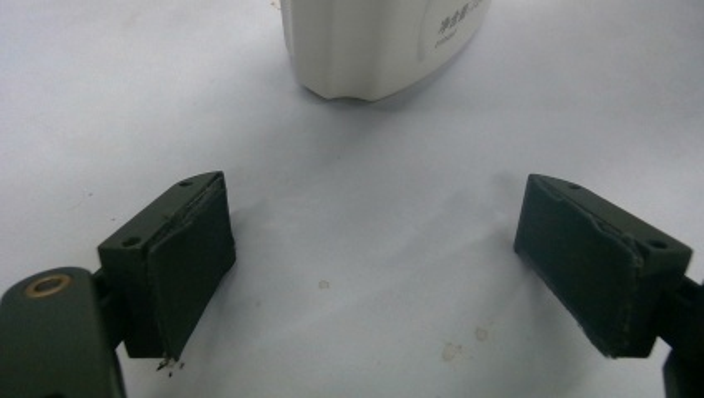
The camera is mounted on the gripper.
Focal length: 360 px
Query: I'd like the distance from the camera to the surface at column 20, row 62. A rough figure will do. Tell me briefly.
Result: About 0.13 m.
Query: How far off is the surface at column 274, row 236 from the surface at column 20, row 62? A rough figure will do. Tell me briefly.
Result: I get 0.12 m.
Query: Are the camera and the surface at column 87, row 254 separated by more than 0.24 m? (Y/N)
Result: N
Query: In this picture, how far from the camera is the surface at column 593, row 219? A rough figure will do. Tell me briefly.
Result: Close to 0.07 m.
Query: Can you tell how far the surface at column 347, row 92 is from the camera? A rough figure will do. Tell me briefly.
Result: 0.12 m, roughly.
